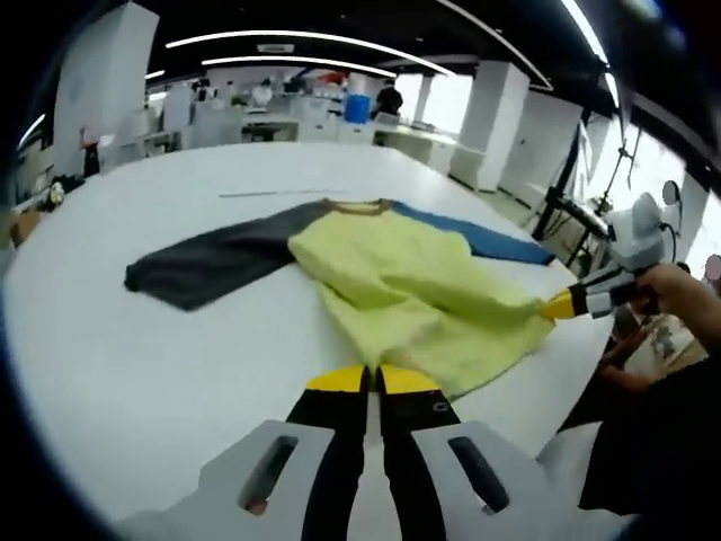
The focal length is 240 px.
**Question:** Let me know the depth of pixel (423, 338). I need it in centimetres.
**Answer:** Depth: 21.2 cm.

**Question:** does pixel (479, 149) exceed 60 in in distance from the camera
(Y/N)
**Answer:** Y

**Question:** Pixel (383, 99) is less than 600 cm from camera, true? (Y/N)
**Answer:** Y

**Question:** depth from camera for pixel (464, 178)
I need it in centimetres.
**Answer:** That's 387.0 cm.

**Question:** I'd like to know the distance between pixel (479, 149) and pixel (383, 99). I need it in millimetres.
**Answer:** About 1888 mm, straight-line.

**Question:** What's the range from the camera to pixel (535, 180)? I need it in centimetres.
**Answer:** Close to 361.9 cm.

